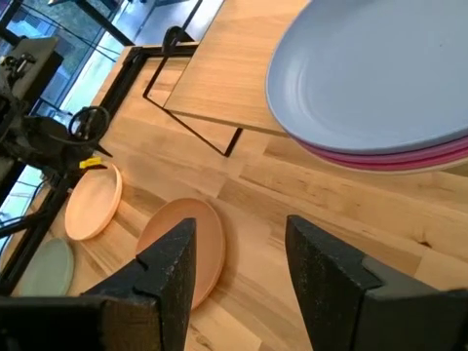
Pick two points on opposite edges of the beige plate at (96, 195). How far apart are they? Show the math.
True size: about 18.4 cm
Edges: (73, 238), (114, 166)
Apparent size = sqrt((114 - 73)^2 + (238 - 166)^2) = 83 px
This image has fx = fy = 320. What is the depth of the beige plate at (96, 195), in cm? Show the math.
Depth = focal length * true size / apparent size = 320 * 18.4 / 83 = 70.9 cm
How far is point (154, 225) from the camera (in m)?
0.568
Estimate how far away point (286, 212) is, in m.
0.430
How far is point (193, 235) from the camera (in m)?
0.093
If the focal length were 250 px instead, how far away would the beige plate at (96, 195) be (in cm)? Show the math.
Depth = focal length * true size / apparent size = 250 * 18.4 / 83 = 55.4 cm
